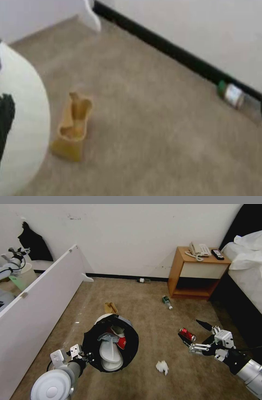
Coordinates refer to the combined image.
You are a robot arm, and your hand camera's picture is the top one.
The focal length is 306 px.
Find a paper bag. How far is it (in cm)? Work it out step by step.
Position in the image: (73, 124)
Edges: (60, 122), (86, 131)
Span in pixels = √((86 − 60)² + (131 − 122)²) = 28 px
Real span ≈ 7.5 cm
Depth = focal length × real span / span in pixels = 306 × 7.5 / 28 = 82.0 cm
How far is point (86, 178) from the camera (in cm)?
82.2
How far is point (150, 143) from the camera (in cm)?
94.6
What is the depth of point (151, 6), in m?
1.323
